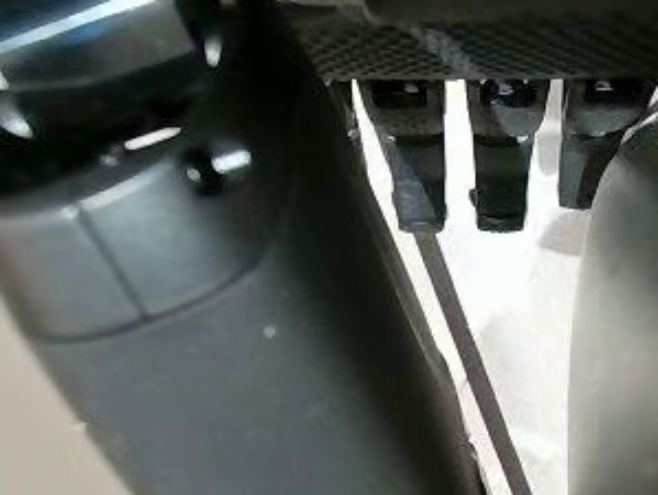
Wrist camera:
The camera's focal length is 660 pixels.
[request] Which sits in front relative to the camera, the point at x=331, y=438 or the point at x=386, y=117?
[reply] The point at x=331, y=438
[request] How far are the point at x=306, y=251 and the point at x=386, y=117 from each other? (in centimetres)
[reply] ~10.0 centimetres
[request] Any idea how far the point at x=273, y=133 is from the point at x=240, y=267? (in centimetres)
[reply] ~1.1 centimetres
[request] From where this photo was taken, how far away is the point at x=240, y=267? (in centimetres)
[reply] ~5.5 centimetres
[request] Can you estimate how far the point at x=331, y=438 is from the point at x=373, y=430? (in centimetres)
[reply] ~0.4 centimetres
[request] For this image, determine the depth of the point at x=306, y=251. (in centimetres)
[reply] ~5.7 centimetres
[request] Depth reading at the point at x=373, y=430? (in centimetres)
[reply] ~6.5 centimetres
